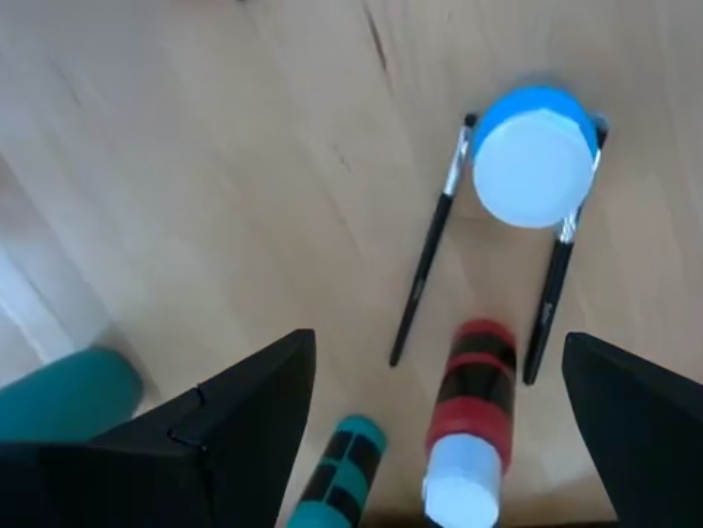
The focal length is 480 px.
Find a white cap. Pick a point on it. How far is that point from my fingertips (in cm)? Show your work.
Where the fingertips would meet: pixel (437, 351), depth: about 11.0 cm
White cap: pixel (463, 475), depth: about 16.0 cm
Forward = object depth - fingertip depth = 16.0 - 11.0 = 5.0 cm
Right of the fingertips: about 1.3 cm
Down from the fingertips: about 5.1 cm
Straight-line distance = sqrt(forward^2 + right^2 + down^2) = sqrt(5.0^2 + 1.3^2 + 5.1^2) = 7.3 cm
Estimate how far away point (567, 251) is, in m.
0.210
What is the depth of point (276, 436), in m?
0.082
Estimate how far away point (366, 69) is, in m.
0.207
